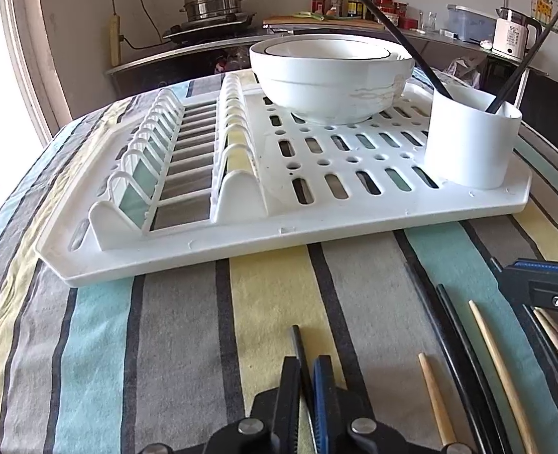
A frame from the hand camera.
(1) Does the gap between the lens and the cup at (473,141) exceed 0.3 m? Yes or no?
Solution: no
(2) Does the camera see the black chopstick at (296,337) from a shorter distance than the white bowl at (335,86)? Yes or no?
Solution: yes
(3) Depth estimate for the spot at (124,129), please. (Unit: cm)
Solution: 33.5 cm
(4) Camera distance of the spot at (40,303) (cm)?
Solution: 16.1 cm
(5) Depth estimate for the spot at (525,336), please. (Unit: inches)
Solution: 4.6 in
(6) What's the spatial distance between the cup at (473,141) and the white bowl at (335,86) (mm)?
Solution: 111 mm
